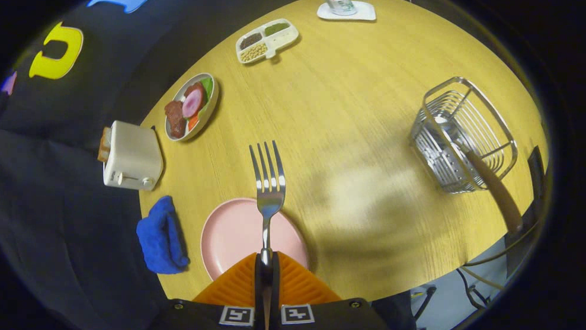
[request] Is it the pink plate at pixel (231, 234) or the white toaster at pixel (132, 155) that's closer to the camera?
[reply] pink plate
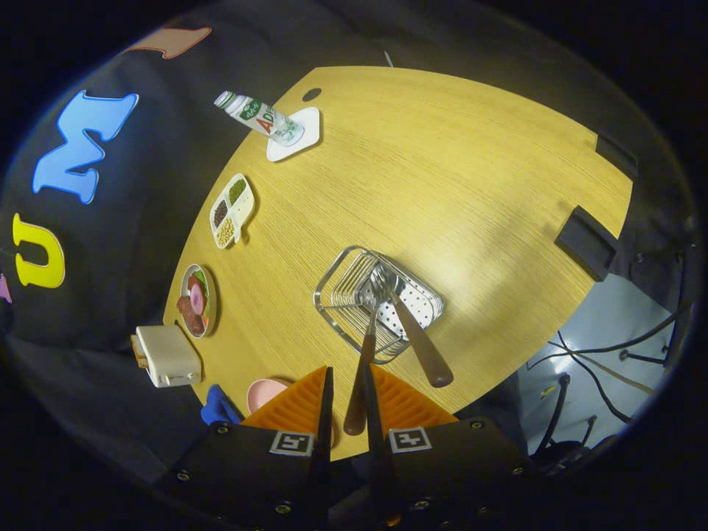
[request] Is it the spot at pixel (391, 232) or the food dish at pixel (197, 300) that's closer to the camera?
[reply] spot at pixel (391, 232)
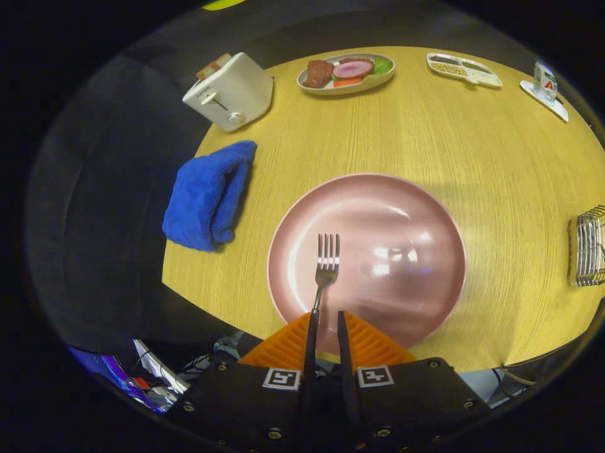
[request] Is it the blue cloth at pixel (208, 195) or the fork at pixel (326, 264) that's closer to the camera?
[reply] fork
